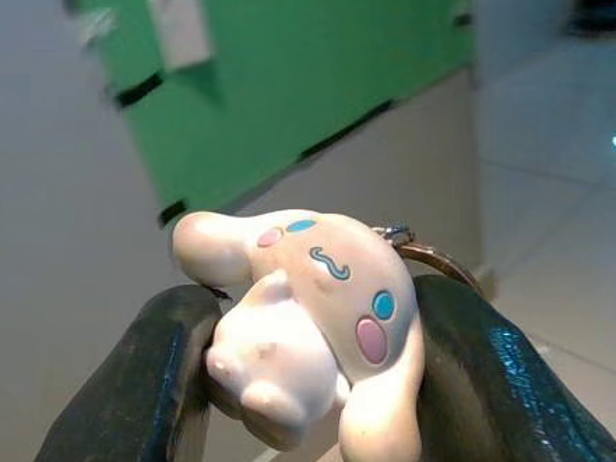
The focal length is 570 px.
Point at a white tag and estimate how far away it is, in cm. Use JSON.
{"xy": [175, 7], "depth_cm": 59.1}
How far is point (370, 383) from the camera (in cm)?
8.2
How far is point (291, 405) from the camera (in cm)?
8.0
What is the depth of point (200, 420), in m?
0.082
